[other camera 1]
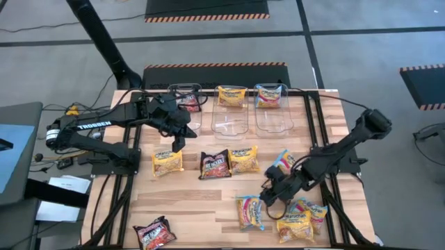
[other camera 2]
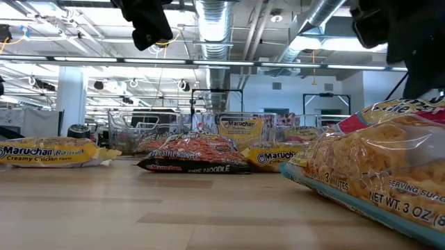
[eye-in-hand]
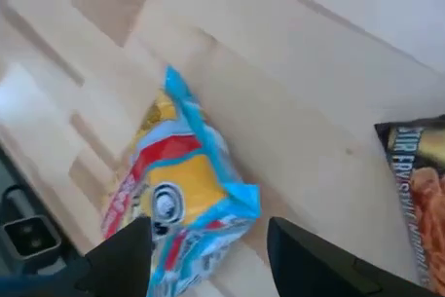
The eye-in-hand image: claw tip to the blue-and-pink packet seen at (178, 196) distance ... 4 cm
